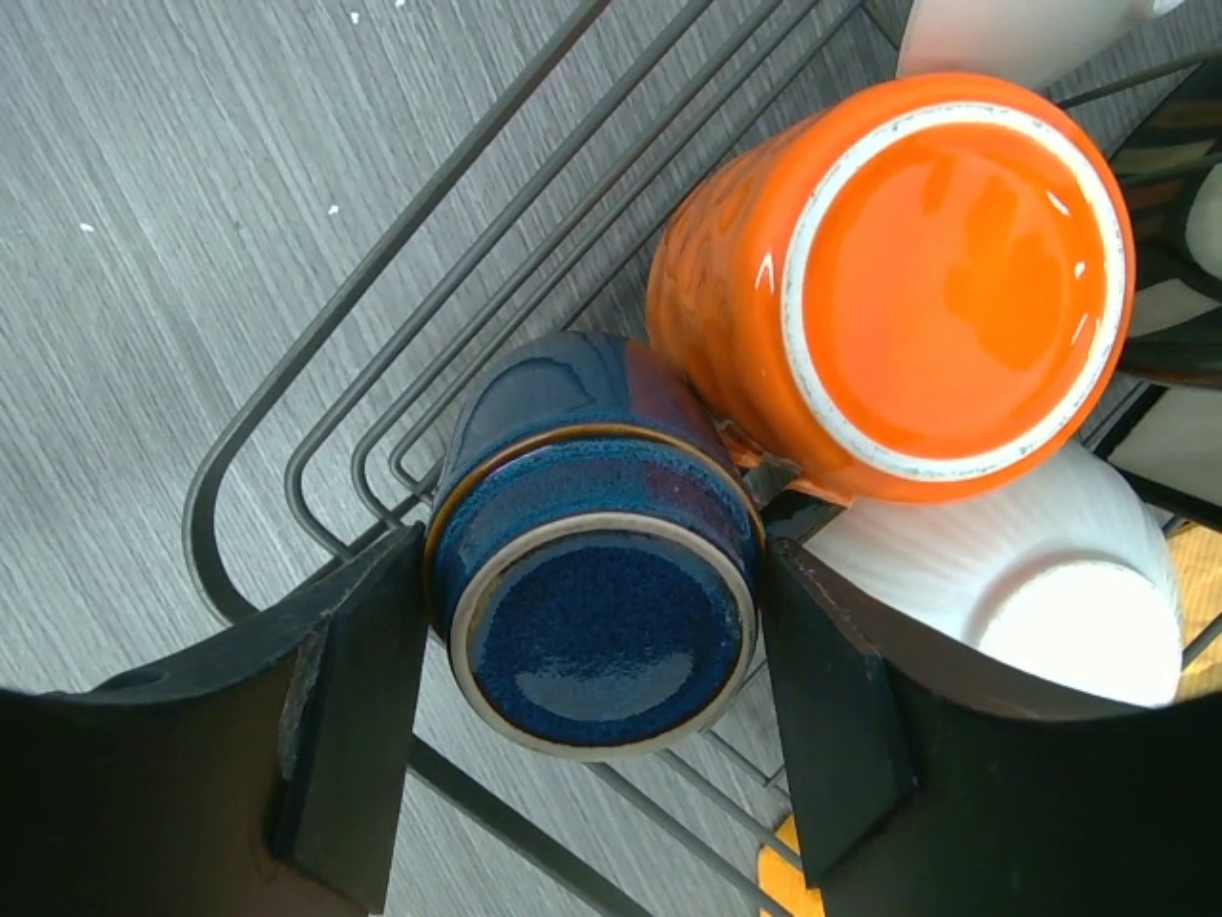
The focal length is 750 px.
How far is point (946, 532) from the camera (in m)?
0.185
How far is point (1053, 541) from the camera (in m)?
0.178
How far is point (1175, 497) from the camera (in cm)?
21.1
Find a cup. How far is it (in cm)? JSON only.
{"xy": [594, 639], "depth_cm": 12.1}
